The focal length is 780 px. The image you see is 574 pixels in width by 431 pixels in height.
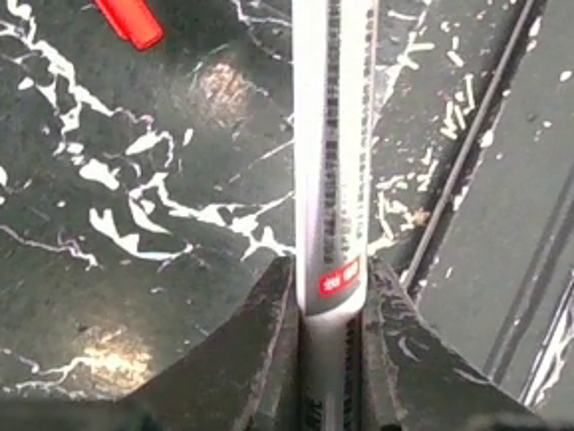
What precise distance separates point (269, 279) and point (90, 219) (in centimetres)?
18.1

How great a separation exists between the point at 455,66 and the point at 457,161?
40 millimetres

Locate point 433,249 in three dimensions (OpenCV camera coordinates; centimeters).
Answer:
(6.0, 1.4, 31.2)

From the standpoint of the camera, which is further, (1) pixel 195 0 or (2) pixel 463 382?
(1) pixel 195 0

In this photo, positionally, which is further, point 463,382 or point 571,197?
point 571,197

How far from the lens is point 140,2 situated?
0.285 m

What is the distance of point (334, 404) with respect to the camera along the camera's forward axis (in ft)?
0.395

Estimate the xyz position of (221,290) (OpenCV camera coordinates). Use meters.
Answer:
(-0.025, 0.029, 0.304)

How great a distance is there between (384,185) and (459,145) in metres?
0.036

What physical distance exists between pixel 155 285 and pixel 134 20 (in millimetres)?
99

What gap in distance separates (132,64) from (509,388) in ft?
0.651

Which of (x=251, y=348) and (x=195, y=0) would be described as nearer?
(x=251, y=348)

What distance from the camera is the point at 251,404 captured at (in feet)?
0.272

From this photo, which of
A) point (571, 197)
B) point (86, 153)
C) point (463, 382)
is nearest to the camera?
point (463, 382)

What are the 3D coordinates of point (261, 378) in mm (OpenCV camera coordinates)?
(-3, 19, 91)

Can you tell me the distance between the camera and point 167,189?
11.77 inches

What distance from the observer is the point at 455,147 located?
31.9 cm

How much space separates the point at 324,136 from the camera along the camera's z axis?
9.9 cm

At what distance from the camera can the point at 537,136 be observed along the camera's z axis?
0.312 meters

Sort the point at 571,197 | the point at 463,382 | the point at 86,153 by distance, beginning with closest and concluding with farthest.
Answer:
the point at 463,382
the point at 86,153
the point at 571,197

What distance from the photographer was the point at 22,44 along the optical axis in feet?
0.949

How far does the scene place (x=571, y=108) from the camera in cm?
31.3

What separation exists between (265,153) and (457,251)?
0.087 metres
